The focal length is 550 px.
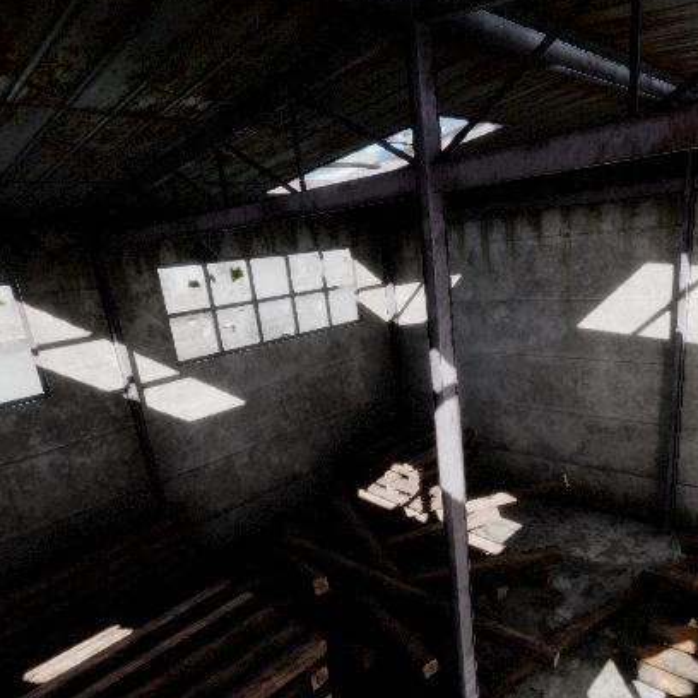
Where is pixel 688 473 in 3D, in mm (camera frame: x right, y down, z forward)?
(7372, 2695, 10987)

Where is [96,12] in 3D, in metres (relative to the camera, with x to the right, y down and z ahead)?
(-1.77, -2.35, 4.50)

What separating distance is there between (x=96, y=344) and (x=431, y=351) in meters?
7.98

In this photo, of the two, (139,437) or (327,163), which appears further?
(139,437)

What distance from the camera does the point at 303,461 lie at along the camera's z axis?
47.3ft

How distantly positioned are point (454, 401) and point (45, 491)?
8.55 meters

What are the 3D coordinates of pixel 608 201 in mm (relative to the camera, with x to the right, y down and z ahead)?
(5397, -2982, 11419)

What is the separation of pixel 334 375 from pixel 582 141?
37.7 feet

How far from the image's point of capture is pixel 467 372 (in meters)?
14.8

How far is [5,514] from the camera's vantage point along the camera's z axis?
9.95 metres

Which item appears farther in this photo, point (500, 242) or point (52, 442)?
point (500, 242)

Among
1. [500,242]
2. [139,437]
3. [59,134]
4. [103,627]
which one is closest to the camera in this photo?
[59,134]

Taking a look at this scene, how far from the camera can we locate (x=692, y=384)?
10.7 metres

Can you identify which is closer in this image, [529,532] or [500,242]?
[529,532]

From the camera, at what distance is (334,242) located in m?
14.9

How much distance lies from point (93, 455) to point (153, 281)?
365 centimetres

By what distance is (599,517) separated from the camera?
12413 millimetres

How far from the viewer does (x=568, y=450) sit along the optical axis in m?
13.0

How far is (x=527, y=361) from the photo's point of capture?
44.1 ft

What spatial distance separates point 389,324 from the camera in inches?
647

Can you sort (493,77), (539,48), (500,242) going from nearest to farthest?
(539,48) < (493,77) < (500,242)

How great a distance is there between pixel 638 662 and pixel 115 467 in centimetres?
1008

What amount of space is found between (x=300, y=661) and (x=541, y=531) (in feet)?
25.4
